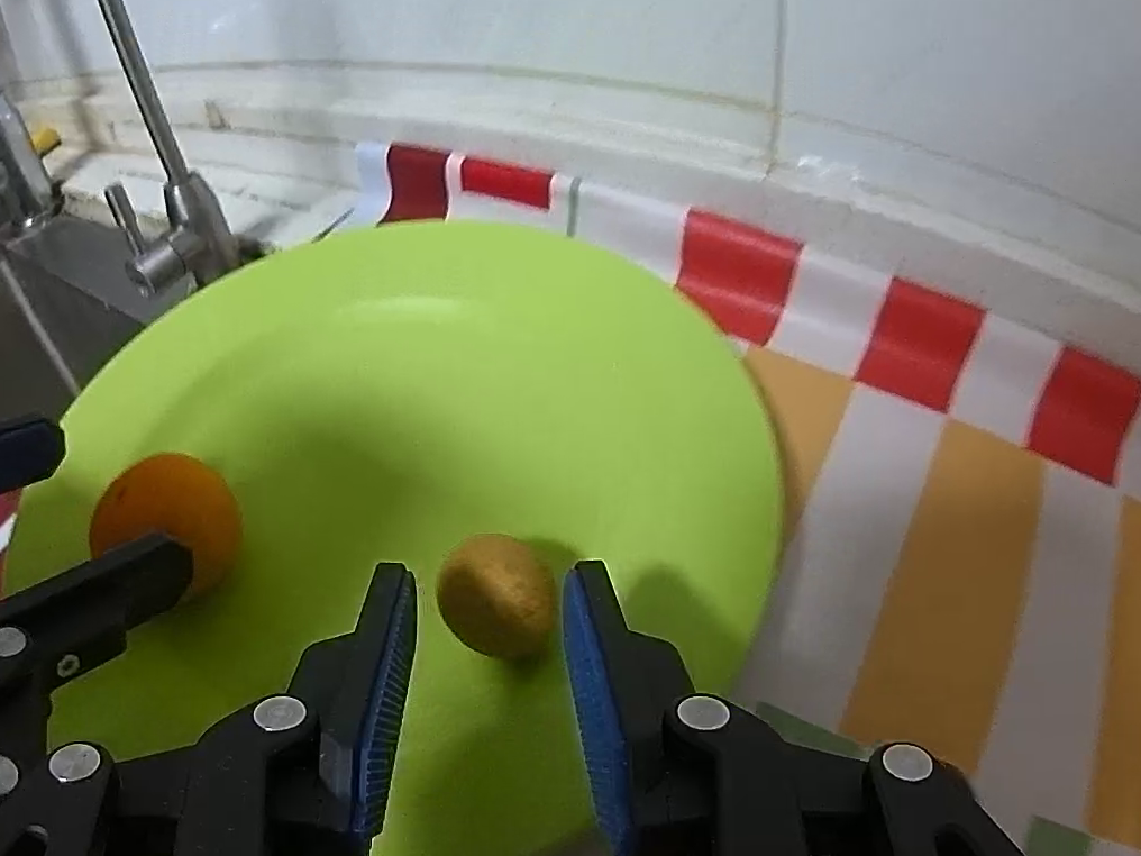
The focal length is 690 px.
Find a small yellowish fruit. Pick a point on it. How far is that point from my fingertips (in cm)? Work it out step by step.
Where the fingertips would meet: pixel (494, 587), depth ~ 12.9 cm
Small yellowish fruit: pixel (496, 597), depth ~ 13.8 cm
Ahead = object depth - fingertip depth = 13.8 - 12.9 = 0.9 cm
Right of the fingertips ~ 0.0 cm
Down from the fingertips ~ 0.5 cm
Total distance = sqrt(ahead**2 + right**2 + down**2) = sqrt(0.9**2 + 0.0**2 + 0.5**2) = 1.0 cm
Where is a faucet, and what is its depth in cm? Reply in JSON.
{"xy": [121, 39], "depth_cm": 21.7}
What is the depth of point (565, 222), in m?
0.256
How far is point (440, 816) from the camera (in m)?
0.117
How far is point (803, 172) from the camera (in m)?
0.206
